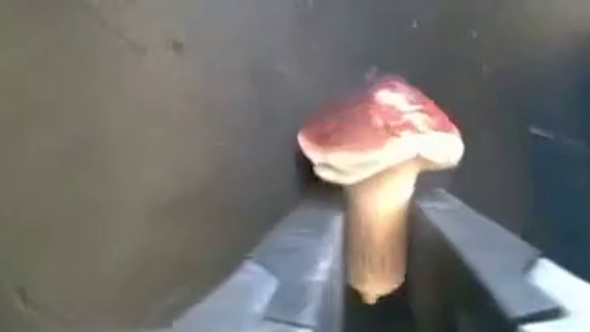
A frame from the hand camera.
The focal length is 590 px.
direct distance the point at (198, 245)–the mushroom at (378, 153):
4 cm.
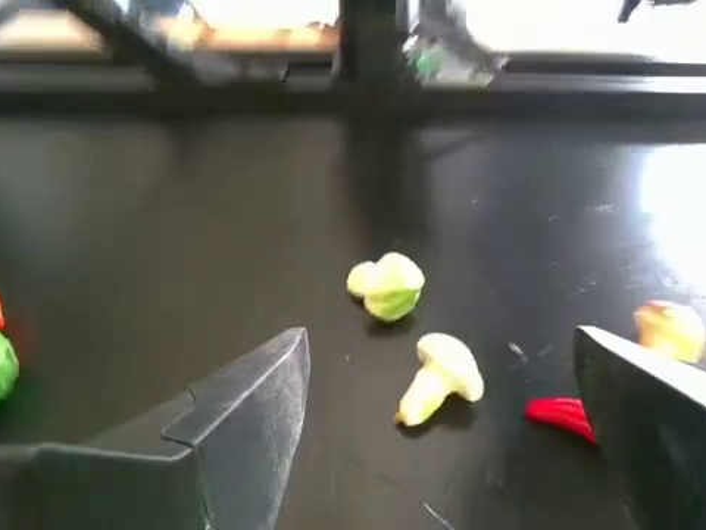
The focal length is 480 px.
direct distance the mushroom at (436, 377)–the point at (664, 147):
24 cm.
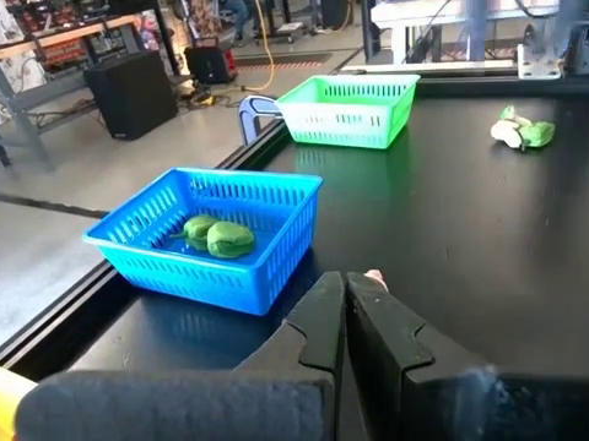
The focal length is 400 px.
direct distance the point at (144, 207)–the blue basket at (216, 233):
7 cm.
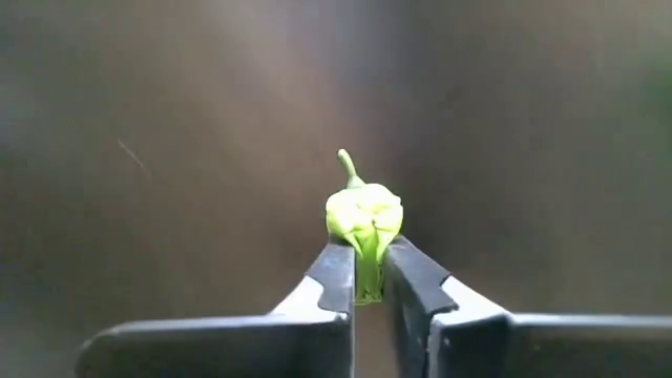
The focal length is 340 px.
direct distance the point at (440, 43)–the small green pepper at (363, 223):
8 cm.
